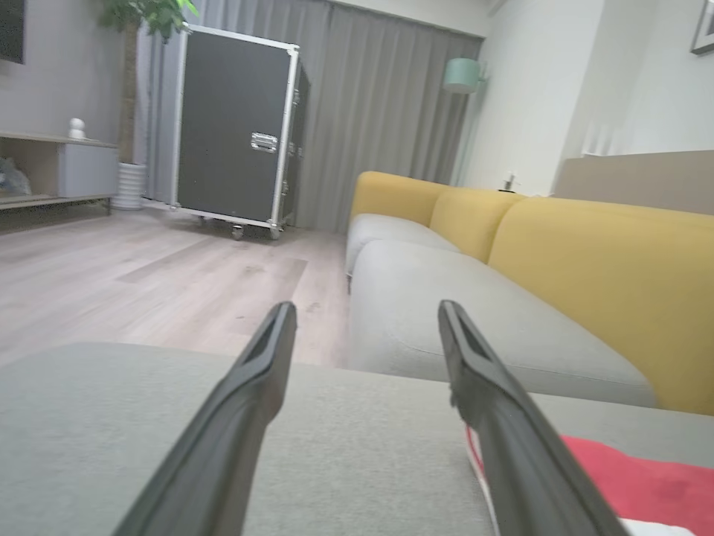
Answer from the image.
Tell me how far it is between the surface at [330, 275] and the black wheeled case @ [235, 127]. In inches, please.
46.7 in or so.

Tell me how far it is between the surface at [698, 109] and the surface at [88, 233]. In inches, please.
118.7 in or so.

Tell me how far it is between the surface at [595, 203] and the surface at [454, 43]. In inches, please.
117.4 in or so.

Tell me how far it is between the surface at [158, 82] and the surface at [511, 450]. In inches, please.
165.5 in or so.

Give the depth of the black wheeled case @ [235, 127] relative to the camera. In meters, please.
About 2.432 m from the camera.

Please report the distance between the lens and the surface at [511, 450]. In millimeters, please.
Roughly 62 mm from the viewpoint.

